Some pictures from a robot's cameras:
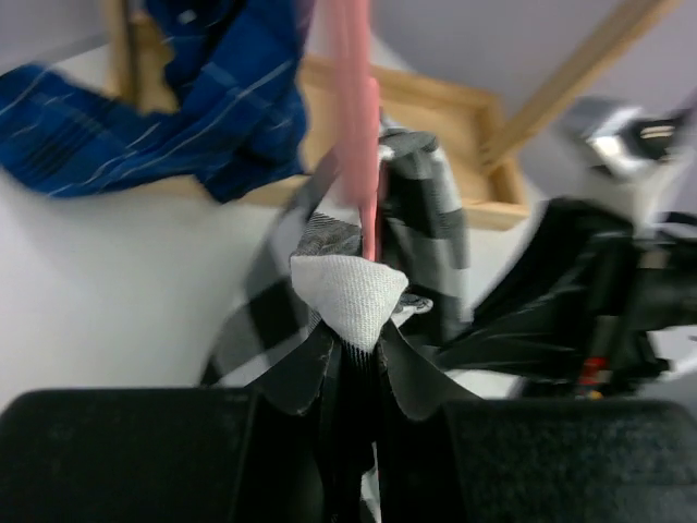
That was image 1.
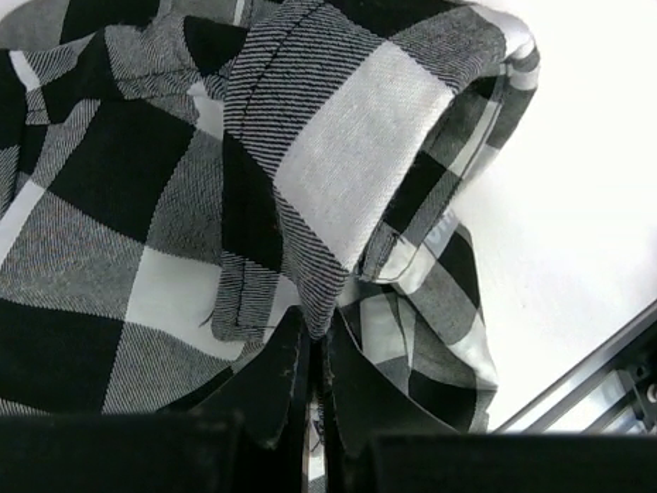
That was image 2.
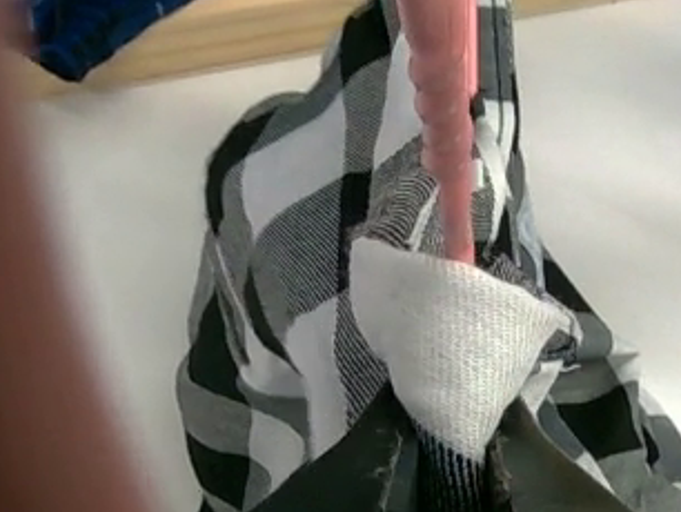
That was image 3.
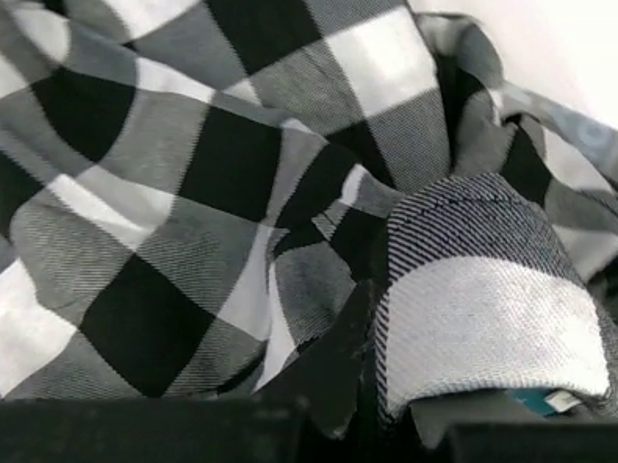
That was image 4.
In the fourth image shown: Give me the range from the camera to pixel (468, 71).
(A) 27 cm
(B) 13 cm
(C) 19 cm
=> (A) 27 cm
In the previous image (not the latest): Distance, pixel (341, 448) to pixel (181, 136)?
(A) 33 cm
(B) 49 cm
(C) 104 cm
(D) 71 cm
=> (B) 49 cm
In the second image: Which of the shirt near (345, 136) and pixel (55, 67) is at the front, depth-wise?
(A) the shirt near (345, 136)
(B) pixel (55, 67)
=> (A) the shirt near (345, 136)
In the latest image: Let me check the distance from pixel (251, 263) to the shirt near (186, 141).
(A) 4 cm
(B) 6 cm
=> (B) 6 cm
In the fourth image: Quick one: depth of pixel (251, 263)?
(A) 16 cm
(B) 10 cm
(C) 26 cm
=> (C) 26 cm
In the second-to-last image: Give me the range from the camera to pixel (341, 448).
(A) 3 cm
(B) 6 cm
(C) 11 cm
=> (C) 11 cm
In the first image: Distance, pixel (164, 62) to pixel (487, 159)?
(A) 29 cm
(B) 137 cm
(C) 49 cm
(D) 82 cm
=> (C) 49 cm
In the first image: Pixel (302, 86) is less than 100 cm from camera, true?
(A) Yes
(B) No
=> (A) Yes
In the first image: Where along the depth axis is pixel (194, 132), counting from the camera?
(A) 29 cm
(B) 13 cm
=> (A) 29 cm
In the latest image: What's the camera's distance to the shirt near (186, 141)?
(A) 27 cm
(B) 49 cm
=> (A) 27 cm
